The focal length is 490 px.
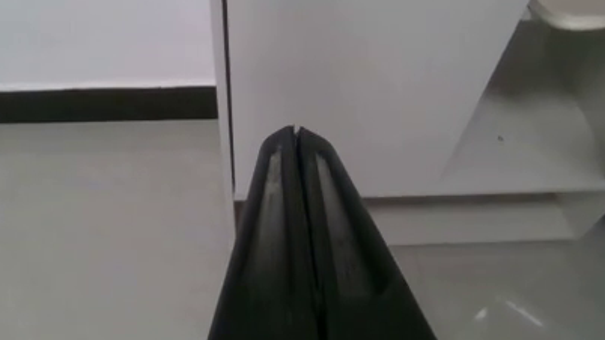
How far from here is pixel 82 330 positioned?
1.720 feet

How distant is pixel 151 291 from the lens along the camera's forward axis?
557 mm

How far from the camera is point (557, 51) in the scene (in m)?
0.639

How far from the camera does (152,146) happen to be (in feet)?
2.169

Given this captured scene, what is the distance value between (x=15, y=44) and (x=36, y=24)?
44 mm

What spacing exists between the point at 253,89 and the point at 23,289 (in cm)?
38.7

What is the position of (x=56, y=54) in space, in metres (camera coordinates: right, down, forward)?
(-0.313, -0.146, 0.591)

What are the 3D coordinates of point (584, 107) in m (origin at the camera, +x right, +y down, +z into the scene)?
(0.326, -0.073, 0.599)

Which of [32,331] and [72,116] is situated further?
[72,116]

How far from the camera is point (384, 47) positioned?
0.364m

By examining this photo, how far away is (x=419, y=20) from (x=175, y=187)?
39.8 centimetres

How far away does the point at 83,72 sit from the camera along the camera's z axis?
0.615 meters

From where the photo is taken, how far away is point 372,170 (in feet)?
1.576

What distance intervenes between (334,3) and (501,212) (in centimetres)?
42.8

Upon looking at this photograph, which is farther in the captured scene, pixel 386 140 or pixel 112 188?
pixel 112 188

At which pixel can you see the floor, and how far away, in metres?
(2, 264), 0.554 metres

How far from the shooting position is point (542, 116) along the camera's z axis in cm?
59.5
